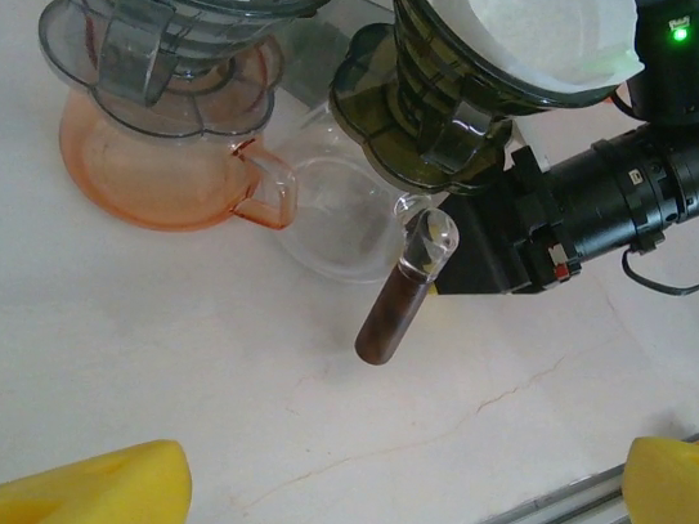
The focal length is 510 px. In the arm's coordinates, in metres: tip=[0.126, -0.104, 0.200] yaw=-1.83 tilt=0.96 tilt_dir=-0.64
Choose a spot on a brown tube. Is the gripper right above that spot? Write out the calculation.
Brown tube: at (390, 309)
Where the gripper would land: (226, 487)
Error right in the picture ≈ 0.058 m
Error up in the picture ≈ 0.081 m
Picture right, in the arm's axes = (cos(yaw), sin(yaw)) = (cos(-1.83), sin(-1.83)) = (-0.256, -0.967)
Picture up, in the arm's axes = (-sin(yaw), cos(yaw)) = (0.967, -0.256)
Move = error right × picture right + error up × picture up = 0.058 × (-0.256, -0.967) + 0.081 × (0.967, -0.256) = (0.063, -0.077) m
Target = tip + move = (0.126, -0.104) + (0.063, -0.077) = (0.189, -0.181) m
Length of the move = √(0.063² + (-0.077)²) = 0.099 m
Lined up (within 0.02 m)? 0.099 ≥ 0.02, so no
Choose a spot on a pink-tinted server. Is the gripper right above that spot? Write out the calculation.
Pink-tinted server: at (153, 161)
Where the gripper would land: (226, 487)
Error right in the picture ≈ -0.063 m
Error up in the picture ≈ 0.172 m
Picture right, in the arm's axes = (cos(yaw), sin(yaw)) = (cos(-1.83), sin(-1.83)) = (-0.256, -0.967)
Picture up, in the arm's axes = (-sin(yaw), cos(yaw)) = (0.967, -0.256)
Move = error right × picture right + error up × picture up = -0.063 × (-0.256, -0.967) + 0.172 × (0.967, -0.256) = (0.182, 0.017) m
Target = tip + move = (0.126, -0.104) + (0.182, 0.017) = (0.308, -0.087) m
Length of the move = √(0.182² + 0.017²) = 0.183 m
Lined up (within 0.02 m)? 0.183 ≥ 0.02, so no
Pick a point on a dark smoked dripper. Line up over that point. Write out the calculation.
Dark smoked dripper: at (424, 117)
Where the gripper would land: (226, 487)
Error right in the picture ≈ 0.035 m
Error up in the picture ≈ 0.131 m
Picture right, in the arm's axes = (cos(yaw), sin(yaw)) = (cos(-1.83), sin(-1.83)) = (-0.256, -0.967)
Picture up, in the arm's axes = (-sin(yaw), cos(yaw)) = (0.967, -0.256)
Move = error right × picture right + error up × picture up = 0.035 × (-0.256, -0.967) + 0.131 × (0.967, -0.256) = (0.118, -0.067) m
Target = tip + move = (0.126, -0.104) + (0.118, -0.067) = (0.244, -0.171) m
Length of the move = √(0.118² + (-0.067)²) = 0.136 m
Already lined up (within 0.02 m)? 0.136 ≥ 0.02, so no
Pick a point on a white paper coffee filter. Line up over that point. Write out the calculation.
White paper coffee filter: at (540, 21)
Where the gripper would land: (226, 487)
Error right in the picture ≈ 0.046 m
Error up in the picture ≈ 0.133 m
Picture right, in the arm's axes = (cos(yaw), sin(yaw)) = (cos(-1.83), sin(-1.83)) = (-0.256, -0.967)
Picture up, in the arm's axes = (-sin(yaw), cos(yaw)) = (0.967, -0.256)
Move = error right × picture right + error up × picture up = 0.046 × (-0.256, -0.967) + 0.133 × (0.967, -0.256) = (0.117, -0.079) m
Target = tip + move = (0.126, -0.104) + (0.117, -0.079) = (0.243, -0.183) m
Length of the move = √(0.117² + (-0.079)²) = 0.141 m
Already lined up (within 0.02 m)? 0.141 ≥ 0.02, so no
